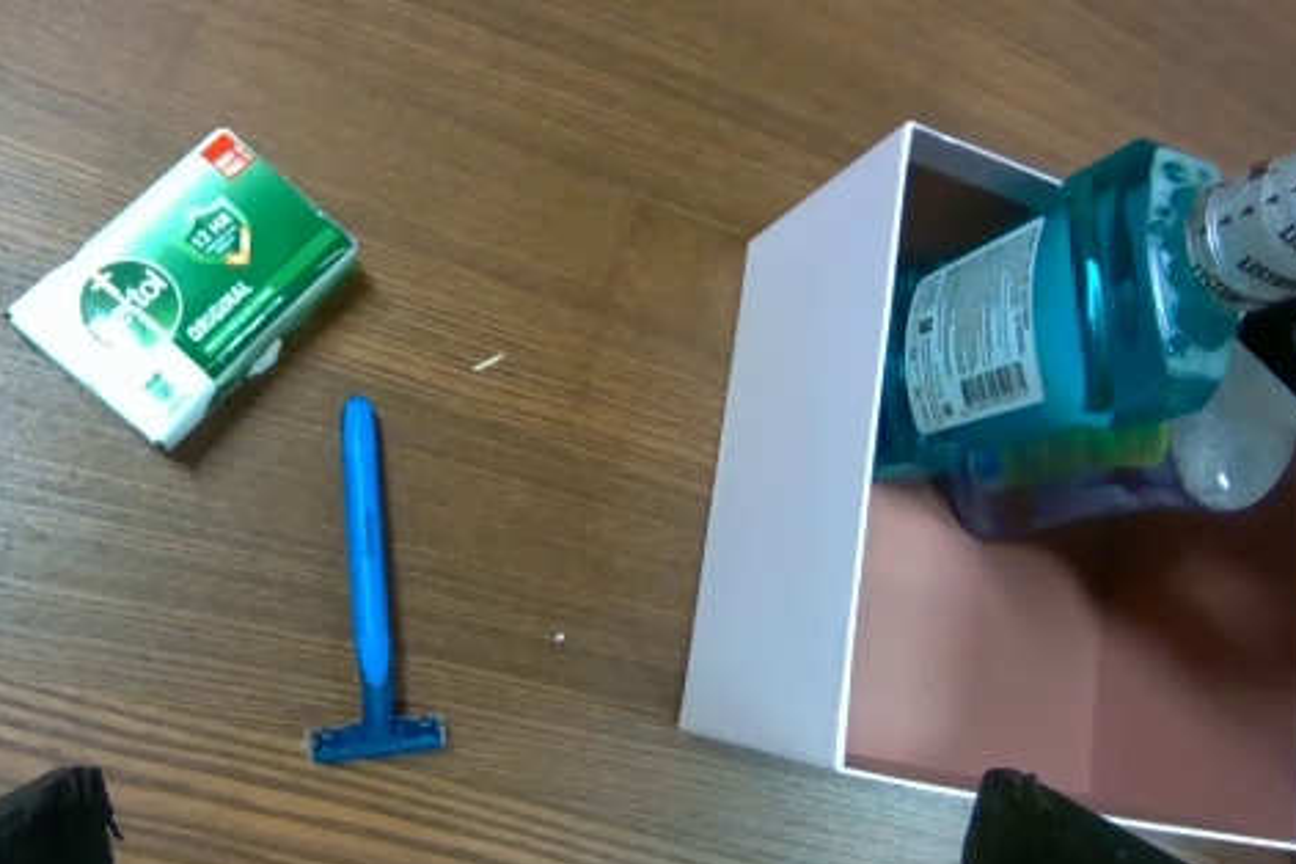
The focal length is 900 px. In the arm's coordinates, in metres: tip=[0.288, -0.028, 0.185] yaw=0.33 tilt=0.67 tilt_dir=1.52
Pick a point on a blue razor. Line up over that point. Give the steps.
Blue razor: pixel (392, 733)
Going straight down, the gripper lands at: (362, 697)
Offset right in the image ≈ 0.010 m
Offset up in the image ≈ -0.011 m
Image right, in the arm's axes = (cos(yaw), sin(yaw)) = (cos(0.33), sin(0.33)) = (0.946, 0.324)
Image up, in the arm's axes = (-sin(yaw), cos(yaw)) = (-0.324, 0.946)
Move = offset right × image right + offset up × image up = 0.010 × (0.946, 0.324) + (-0.011) × (-0.324, 0.946) = (0.013, -0.007) m
New position = tip + move = (0.288, -0.028) + (0.013, -0.007) = (0.301, -0.035) m
Distance to move = √(0.013² + (-0.007)²) = 0.015 m
Lined up to begin with (within 0.02 m)? 0.015 < 0.02, so yes
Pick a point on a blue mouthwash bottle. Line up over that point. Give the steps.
Blue mouthwash bottle: pixel (1057, 331)
Going straight down, the gripper lands at: (362, 697)
Offset right in the image ≈ 0.185 m
Offset up in the image ≈ 0.108 m
Image right, in the arm's axes = (cos(yaw), sin(yaw)) = (cos(0.33), sin(0.33)) = (0.946, 0.324)
Image up, in the arm's axes = (-sin(yaw), cos(yaw)) = (-0.324, 0.946)
Move = offset right × image right + offset up × image up = 0.185 × (0.946, 0.324) + 0.108 × (-0.324, 0.946) = (0.140, 0.162) m
New position = tip + move = (0.288, -0.028) + (0.140, 0.162) = (0.428, 0.134) m
Distance to move = √(0.140² + 0.162²) = 0.214 m
Lined up to begin with (within 0.02 m)? 0.214 ≥ 0.02, so no
